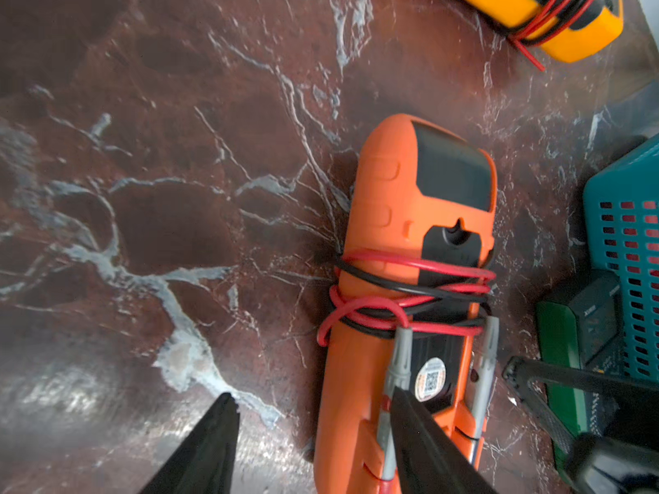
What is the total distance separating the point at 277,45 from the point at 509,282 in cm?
22.1

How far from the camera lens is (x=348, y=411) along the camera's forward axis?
0.118 meters

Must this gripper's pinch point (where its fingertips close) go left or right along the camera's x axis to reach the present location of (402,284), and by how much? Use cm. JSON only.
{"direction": "right", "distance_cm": 3.3}

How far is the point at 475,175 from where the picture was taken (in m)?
0.130

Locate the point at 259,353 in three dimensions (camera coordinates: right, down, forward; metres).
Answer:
(-0.034, 0.047, 0.130)

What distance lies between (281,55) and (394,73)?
0.068m

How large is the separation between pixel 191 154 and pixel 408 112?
124 mm

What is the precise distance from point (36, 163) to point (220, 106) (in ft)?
0.221

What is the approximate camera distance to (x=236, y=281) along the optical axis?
4.88 inches

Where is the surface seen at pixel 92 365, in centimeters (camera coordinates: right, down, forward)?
(-9.0, 4.2, 10.0)

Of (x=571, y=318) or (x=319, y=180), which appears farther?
(x=571, y=318)

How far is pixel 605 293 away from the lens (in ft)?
0.783

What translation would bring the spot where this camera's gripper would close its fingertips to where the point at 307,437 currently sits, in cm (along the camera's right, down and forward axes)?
(-0.7, 4.3, 4.9)

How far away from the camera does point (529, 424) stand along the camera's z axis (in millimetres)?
246

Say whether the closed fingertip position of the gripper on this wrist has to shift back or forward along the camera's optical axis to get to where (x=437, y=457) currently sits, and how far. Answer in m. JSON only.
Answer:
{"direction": "back", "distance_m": 0.030}

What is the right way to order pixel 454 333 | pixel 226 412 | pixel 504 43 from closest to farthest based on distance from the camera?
pixel 226 412 → pixel 454 333 → pixel 504 43

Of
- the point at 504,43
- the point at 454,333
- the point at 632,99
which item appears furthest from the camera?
the point at 632,99

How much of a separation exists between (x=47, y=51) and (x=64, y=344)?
0.097 m

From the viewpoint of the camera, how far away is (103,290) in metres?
0.101

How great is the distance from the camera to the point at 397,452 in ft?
0.290

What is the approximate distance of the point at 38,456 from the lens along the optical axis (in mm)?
94

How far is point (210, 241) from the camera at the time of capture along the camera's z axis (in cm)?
11.8

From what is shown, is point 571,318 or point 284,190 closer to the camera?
point 284,190

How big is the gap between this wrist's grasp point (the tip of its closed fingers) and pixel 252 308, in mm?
51

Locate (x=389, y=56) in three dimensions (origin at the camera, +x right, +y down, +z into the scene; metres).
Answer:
(0.034, -0.101, 0.159)

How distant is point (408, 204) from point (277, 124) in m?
0.070
